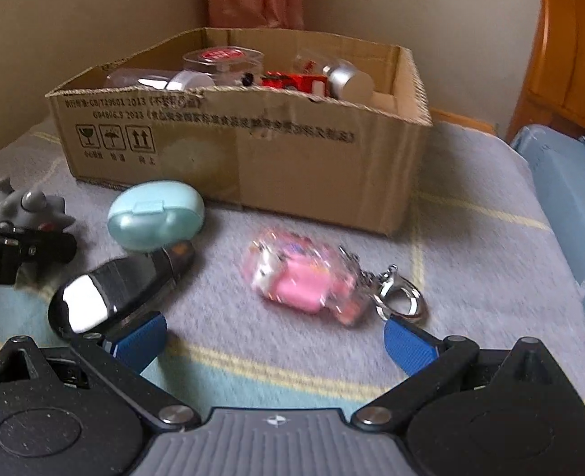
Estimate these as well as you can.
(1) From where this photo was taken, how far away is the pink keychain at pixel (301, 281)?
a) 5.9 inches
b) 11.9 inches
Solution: a) 5.9 inches
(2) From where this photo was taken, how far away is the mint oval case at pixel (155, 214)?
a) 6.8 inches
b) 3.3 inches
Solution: a) 6.8 inches
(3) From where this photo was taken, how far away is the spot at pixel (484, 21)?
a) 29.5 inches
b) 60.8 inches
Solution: a) 29.5 inches
